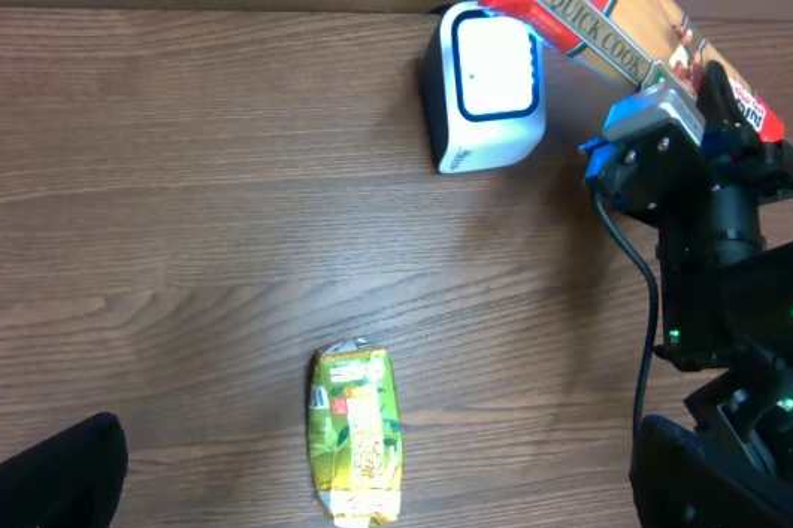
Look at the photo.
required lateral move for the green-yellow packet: left
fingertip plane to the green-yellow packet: 204 mm
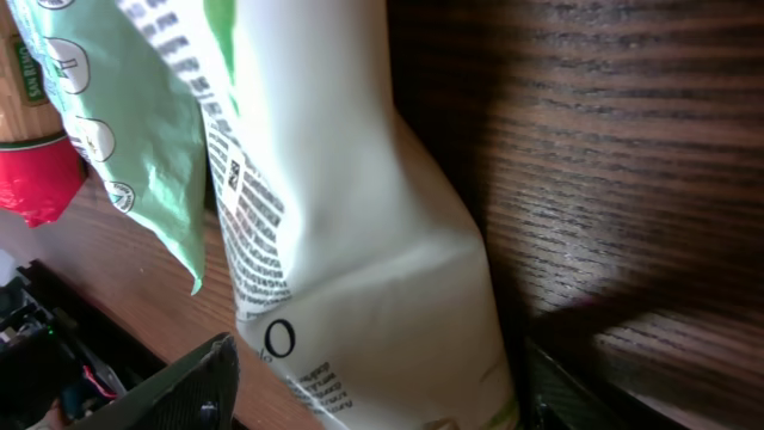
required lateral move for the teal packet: left
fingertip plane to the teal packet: 32 mm
